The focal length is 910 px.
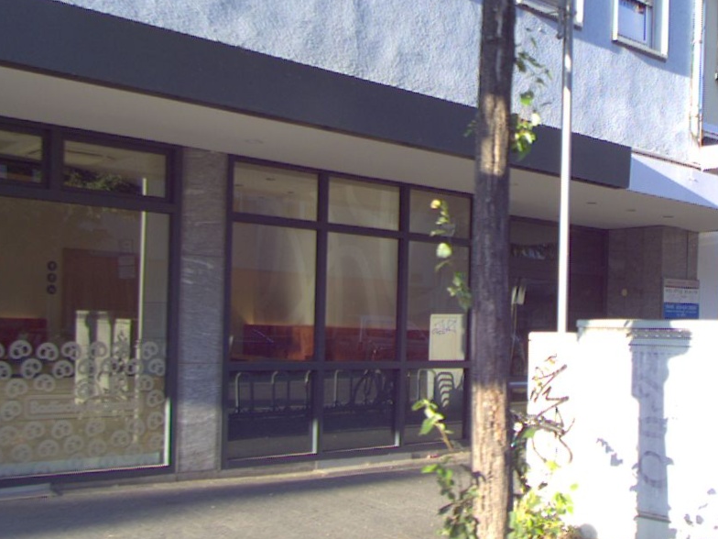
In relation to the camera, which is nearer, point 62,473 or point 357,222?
point 62,473

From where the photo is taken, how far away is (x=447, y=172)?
9077 millimetres

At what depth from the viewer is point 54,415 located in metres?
7.33

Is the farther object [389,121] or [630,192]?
[630,192]

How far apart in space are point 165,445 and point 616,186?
520 centimetres

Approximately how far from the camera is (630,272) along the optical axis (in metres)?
12.6

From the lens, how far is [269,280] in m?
13.6

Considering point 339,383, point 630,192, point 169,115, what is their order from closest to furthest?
point 169,115, point 339,383, point 630,192

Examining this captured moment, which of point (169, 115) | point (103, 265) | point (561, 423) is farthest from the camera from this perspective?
point (103, 265)

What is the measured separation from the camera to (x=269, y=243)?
1362cm

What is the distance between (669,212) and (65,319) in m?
7.94

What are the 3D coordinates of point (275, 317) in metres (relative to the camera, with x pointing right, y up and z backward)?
(-1.20, -0.68, -13.38)

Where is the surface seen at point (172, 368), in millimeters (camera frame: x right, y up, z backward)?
(-1577, -825, -7874)

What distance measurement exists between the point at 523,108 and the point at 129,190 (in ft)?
14.3

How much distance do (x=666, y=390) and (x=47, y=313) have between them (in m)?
9.10

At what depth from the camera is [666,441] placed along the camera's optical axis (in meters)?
5.01

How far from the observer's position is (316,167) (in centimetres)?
883

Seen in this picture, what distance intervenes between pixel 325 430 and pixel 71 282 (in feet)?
16.7

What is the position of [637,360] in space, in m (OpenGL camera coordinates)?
(1.63, -0.51, -5.18)

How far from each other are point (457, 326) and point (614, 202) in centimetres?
247

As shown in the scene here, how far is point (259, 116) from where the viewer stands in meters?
6.87

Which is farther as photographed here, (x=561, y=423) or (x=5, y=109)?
(x=5, y=109)

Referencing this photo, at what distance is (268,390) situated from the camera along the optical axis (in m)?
8.42
